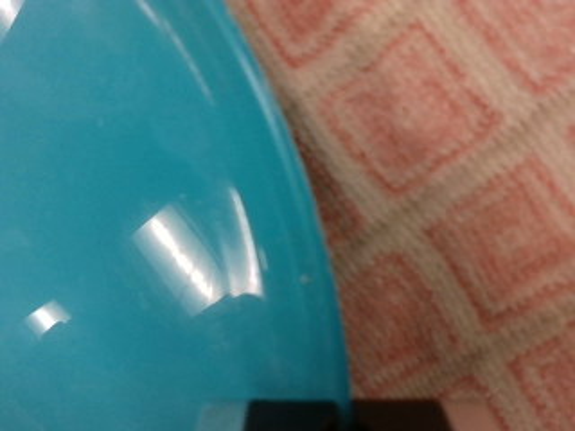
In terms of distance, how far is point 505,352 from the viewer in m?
0.073

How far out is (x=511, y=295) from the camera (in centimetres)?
7.1

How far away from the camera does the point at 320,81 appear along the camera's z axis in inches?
3.02

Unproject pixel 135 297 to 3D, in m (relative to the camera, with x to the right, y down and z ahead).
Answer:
(-0.024, 0.013, 0.084)

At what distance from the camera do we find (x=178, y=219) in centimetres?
8.1

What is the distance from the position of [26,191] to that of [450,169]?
0.209ft

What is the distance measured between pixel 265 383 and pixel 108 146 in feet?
0.137

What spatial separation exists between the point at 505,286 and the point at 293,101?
0.125ft

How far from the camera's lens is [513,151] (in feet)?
0.229

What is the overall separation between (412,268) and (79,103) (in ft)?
0.178

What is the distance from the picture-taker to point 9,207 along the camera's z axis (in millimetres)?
87

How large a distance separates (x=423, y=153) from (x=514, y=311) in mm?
24

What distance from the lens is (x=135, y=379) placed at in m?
0.085

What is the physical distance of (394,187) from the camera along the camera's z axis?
0.076 m

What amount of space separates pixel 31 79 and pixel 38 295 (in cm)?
3.3

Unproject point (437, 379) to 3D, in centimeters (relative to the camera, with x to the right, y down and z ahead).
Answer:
(2.0, 2.3, 7.7)

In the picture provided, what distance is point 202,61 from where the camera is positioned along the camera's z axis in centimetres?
7.9

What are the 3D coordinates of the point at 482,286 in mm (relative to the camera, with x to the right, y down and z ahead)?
(25, 10, 73)
